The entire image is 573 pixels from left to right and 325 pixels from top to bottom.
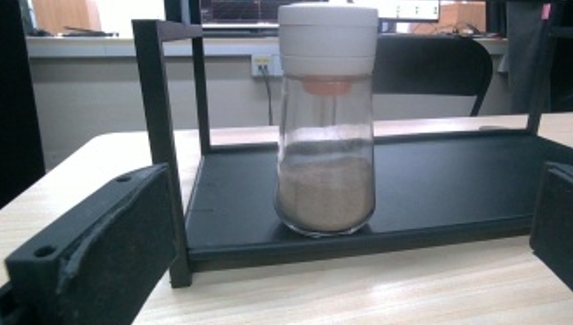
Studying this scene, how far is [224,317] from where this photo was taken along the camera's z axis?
224mm

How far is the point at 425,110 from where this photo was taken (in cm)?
192.0

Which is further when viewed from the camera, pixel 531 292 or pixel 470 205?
pixel 470 205

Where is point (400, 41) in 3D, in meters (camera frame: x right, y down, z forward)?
(0.361, -0.384, 1.164)

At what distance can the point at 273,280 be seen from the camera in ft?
0.84

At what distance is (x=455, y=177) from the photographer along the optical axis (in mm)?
378

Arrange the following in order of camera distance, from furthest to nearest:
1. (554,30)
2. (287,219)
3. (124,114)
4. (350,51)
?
(124,114)
(554,30)
(287,219)
(350,51)

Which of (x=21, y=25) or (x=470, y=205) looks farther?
(x=21, y=25)

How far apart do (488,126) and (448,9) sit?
1961 mm

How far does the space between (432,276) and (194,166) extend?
1.023ft

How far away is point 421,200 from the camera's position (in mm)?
329

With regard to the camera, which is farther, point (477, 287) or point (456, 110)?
point (456, 110)

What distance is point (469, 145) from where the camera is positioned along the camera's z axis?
1.557 ft

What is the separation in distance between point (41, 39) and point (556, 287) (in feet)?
6.07

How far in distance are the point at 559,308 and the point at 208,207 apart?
262 mm

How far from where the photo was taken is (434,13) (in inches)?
87.87

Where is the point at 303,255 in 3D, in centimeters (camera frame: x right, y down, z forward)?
(1.3, 6.9, 28.2)

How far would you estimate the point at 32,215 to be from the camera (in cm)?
36.3

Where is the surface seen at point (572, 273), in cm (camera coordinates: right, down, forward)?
(6.1, 2.4, 7.6)

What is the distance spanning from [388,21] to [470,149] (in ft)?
6.42

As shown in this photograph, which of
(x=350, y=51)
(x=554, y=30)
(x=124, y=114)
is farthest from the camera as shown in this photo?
(x=124, y=114)

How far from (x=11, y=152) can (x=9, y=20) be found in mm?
430

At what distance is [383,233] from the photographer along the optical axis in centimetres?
27.5
